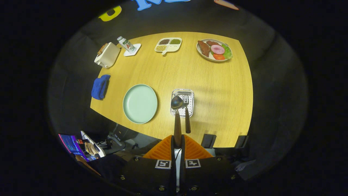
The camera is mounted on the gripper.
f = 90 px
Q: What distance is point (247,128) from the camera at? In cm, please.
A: approximately 30.6 centimeters
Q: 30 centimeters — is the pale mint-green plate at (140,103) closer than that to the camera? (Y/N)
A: N
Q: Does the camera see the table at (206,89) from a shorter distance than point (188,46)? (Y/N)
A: Y
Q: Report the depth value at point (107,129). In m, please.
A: approximately 1.155 meters
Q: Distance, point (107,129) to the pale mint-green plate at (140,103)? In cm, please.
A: approximately 137.5 centimeters
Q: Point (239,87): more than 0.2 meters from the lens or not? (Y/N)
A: Y
